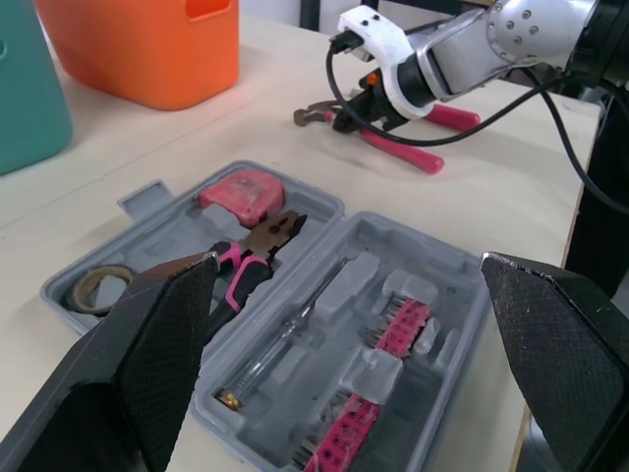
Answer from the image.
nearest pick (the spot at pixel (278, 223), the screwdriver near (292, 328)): the screwdriver near (292, 328)
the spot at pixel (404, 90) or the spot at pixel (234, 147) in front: the spot at pixel (404, 90)
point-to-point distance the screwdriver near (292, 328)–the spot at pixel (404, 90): 24.7 cm
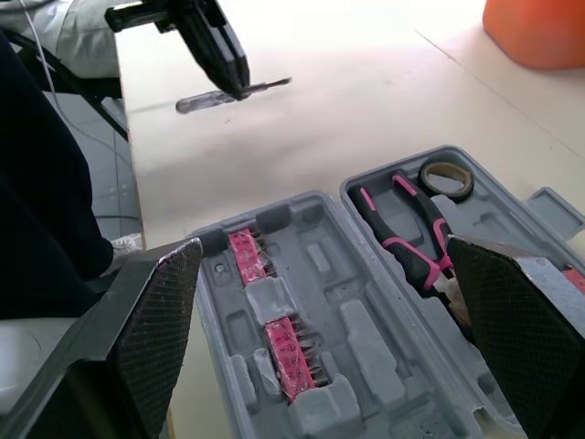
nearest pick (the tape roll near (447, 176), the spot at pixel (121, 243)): the tape roll near (447, 176)
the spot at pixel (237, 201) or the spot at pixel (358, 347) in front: the spot at pixel (358, 347)
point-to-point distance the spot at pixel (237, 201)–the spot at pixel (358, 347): 16.3 cm
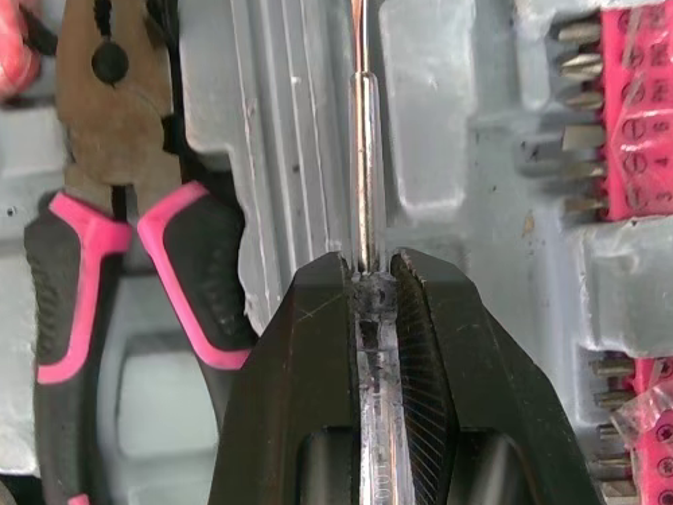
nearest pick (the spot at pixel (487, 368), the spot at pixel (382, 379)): the spot at pixel (487, 368)
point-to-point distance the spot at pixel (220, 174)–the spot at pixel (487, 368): 8.3 cm
